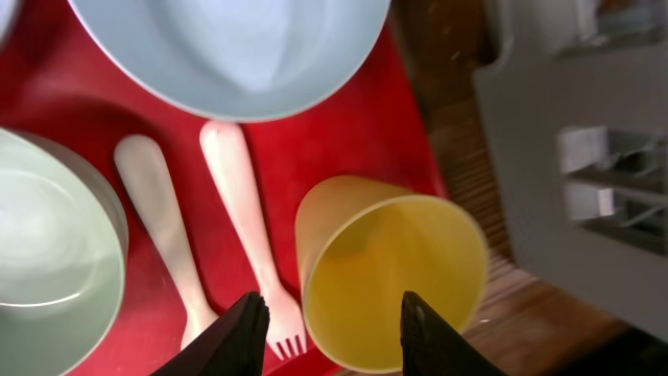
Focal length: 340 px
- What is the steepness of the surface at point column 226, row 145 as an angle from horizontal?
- 8 deg
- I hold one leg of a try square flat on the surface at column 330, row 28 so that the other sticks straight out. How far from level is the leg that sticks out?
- 24 deg
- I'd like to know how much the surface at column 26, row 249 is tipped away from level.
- 1 deg
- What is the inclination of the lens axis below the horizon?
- 69 deg
